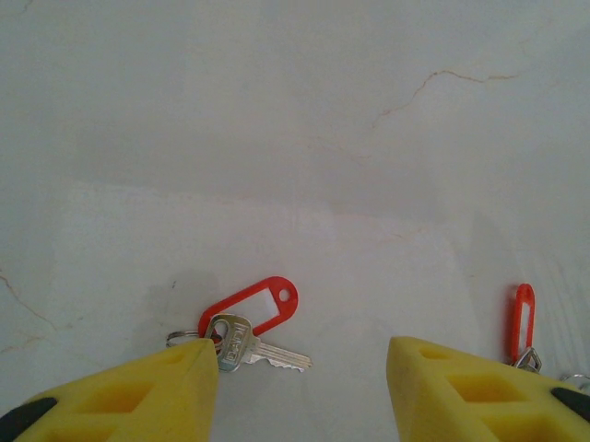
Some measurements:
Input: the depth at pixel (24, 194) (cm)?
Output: About 15.1 centimetres from the camera.
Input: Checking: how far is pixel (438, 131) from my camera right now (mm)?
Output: 221 millimetres, roughly.
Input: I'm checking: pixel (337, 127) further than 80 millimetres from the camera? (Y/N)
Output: Y
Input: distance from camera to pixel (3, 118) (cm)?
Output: 15.4 centimetres, roughly.
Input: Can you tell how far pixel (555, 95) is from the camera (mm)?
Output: Around 258 millimetres.
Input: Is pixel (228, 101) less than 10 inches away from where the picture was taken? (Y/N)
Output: Y
